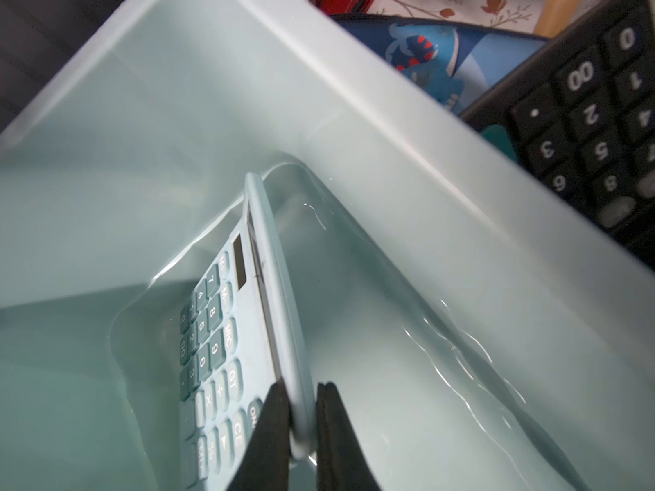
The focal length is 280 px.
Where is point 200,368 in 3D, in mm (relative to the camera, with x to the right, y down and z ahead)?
(-79, 70, 165)

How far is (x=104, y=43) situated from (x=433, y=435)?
0.230 meters

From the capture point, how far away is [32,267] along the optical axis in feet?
0.396

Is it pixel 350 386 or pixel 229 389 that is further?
pixel 350 386

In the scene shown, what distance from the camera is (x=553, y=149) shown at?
12.5 centimetres

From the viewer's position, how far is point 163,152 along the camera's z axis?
121 millimetres

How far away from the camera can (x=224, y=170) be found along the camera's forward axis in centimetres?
14.9

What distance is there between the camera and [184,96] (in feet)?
0.359

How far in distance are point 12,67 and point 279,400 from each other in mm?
519

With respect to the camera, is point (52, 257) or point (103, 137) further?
point (52, 257)

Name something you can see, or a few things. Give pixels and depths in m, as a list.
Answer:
- teal calculator (219,340): 0.152 m

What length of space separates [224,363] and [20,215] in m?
0.108

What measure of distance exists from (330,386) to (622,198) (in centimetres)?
16.0

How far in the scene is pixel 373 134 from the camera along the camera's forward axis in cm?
6.8

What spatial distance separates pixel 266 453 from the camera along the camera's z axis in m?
0.064

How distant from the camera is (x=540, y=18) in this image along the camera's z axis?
0.159 metres

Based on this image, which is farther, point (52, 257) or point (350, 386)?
point (350, 386)

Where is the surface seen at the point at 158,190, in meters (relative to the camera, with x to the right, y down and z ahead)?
(-0.087, -0.026, 0.134)
